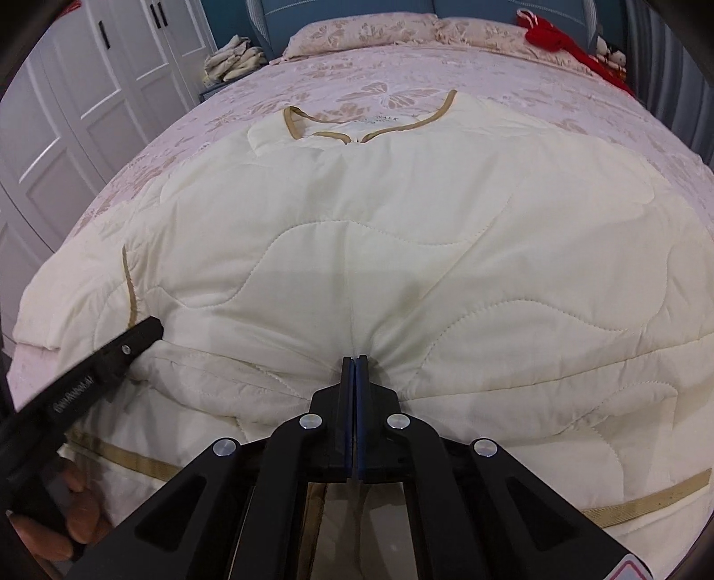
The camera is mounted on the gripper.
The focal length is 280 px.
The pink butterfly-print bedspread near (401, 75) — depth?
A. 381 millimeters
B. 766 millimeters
A. 381 millimeters

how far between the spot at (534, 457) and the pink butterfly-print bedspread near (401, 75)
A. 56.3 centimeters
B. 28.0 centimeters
A. 56.3 centimeters

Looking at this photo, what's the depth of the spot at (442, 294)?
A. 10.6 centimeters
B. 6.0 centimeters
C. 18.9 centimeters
A. 10.6 centimeters

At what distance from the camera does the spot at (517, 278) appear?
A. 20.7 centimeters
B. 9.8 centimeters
B. 9.8 centimeters

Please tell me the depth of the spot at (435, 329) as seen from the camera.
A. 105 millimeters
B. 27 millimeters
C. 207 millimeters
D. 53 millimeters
A. 105 millimeters

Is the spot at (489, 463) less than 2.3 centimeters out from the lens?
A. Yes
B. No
B. No

